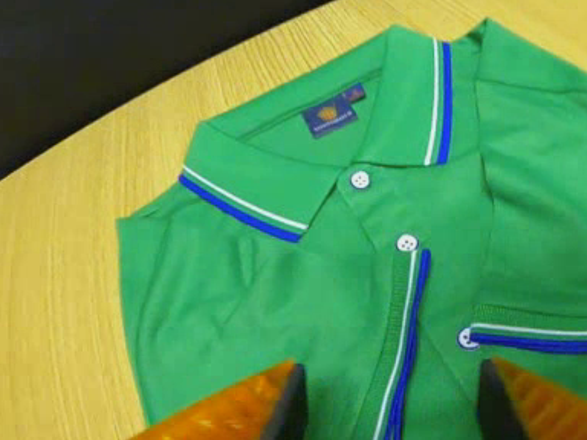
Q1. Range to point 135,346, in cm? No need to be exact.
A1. around 23 cm

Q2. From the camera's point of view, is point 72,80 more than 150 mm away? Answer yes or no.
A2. yes

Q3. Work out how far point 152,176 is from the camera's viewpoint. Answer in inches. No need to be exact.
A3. around 12 in

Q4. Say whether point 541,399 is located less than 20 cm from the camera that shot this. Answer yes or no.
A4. yes

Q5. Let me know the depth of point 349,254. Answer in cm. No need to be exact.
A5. around 21 cm

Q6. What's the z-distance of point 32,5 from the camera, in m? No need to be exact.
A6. around 0.30 m

